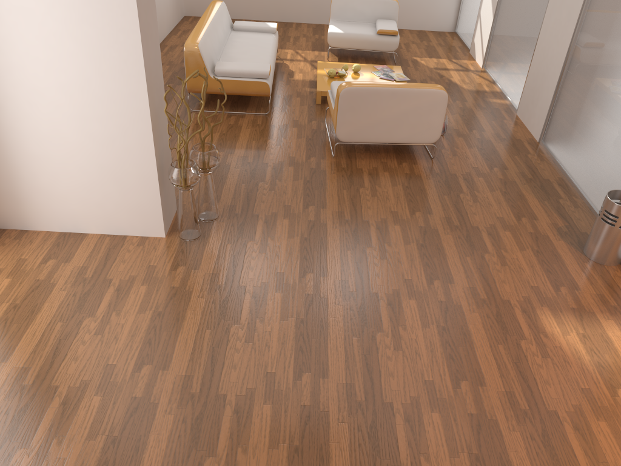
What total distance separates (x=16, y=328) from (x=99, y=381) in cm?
64

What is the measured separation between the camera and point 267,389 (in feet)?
8.60

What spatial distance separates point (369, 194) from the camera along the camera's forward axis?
13.8ft

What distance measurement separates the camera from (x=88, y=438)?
2.35 m

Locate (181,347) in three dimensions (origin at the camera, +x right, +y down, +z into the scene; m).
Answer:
(-0.68, 0.60, 2.81)

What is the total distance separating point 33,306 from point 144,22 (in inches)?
66.2

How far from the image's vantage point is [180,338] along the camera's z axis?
9.40ft

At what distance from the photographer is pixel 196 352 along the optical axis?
279 cm

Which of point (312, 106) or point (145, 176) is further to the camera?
point (312, 106)

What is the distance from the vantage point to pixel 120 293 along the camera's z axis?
313 cm

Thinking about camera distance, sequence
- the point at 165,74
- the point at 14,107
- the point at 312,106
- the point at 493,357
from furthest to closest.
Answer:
the point at 165,74 > the point at 312,106 > the point at 14,107 > the point at 493,357

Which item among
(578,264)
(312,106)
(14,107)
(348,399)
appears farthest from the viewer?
(312,106)

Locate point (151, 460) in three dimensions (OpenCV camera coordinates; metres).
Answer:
(-0.68, 0.97, 2.29)

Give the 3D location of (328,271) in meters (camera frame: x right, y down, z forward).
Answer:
(0.12, 0.24, 3.40)

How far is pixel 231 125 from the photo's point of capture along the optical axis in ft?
16.9

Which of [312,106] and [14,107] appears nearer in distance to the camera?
[14,107]

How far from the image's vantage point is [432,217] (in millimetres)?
3992

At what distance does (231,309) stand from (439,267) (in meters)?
1.38

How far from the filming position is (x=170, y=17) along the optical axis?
7628mm

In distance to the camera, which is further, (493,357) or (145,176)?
(145,176)

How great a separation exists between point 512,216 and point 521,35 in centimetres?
279

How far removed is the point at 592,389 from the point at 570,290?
80cm

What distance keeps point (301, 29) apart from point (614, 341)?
6608 millimetres
